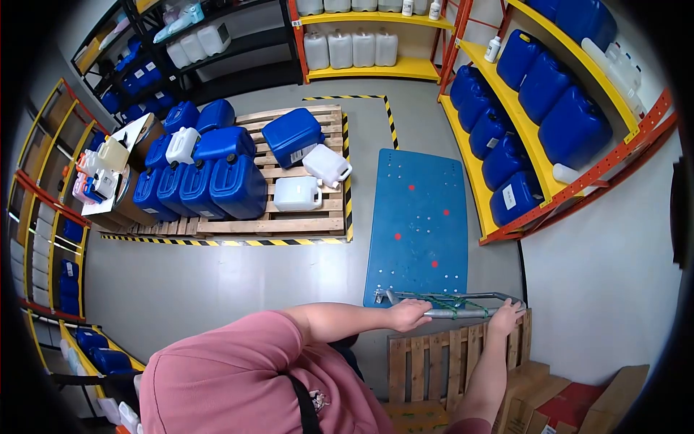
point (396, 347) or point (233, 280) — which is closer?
point (396, 347)

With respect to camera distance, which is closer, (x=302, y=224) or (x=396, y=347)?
(x=396, y=347)

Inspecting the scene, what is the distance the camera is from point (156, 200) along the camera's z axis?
1.199m

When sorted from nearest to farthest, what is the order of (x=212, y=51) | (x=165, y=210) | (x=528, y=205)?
(x=528, y=205), (x=165, y=210), (x=212, y=51)

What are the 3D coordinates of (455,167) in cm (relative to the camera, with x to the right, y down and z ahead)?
(80.3, -34.8, 153.7)

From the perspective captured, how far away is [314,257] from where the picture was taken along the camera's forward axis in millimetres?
1504

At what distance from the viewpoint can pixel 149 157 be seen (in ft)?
4.190

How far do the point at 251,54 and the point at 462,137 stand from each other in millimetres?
2244

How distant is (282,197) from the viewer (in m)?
1.337

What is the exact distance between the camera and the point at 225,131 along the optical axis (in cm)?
139.8

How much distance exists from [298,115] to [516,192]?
1576 mm

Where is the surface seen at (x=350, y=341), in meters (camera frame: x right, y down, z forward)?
(0.001, 0.819, 1.252)

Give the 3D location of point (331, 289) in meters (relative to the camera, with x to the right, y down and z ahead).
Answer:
(-0.121, 0.518, 1.438)

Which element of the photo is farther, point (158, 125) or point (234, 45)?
point (234, 45)

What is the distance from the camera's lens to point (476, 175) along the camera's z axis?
1573 millimetres

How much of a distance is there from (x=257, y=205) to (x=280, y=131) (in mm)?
545

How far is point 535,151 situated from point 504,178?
0.456 meters

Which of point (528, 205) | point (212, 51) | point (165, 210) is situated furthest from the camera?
point (212, 51)

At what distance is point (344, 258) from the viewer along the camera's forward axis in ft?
4.827

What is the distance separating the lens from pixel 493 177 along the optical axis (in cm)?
138.7

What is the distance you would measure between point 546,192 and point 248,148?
1.835m

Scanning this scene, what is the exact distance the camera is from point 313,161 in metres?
1.468

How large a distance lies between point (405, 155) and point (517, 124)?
32.83 inches
